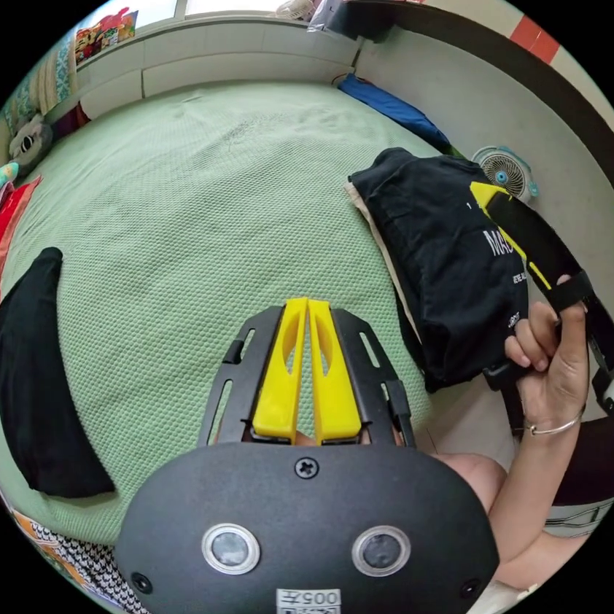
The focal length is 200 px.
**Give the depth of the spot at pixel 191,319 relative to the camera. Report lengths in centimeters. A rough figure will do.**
The spot at pixel 191,319 lies at roughly 33 centimeters from the camera.

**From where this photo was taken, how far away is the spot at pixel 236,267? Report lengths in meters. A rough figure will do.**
The estimated depth of the spot at pixel 236,267 from the camera is 0.38 meters.

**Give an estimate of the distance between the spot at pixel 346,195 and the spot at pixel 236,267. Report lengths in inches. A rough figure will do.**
The spot at pixel 236,267 lies at a distance from the spot at pixel 346,195 of about 13 inches.

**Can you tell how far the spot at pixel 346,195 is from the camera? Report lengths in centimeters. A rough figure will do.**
The spot at pixel 346,195 is at a depth of 49 centimeters.

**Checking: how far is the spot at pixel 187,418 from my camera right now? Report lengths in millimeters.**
In this image, the depth of the spot at pixel 187,418 is roughly 280 millimeters.

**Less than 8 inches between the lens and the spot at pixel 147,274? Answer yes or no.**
No.

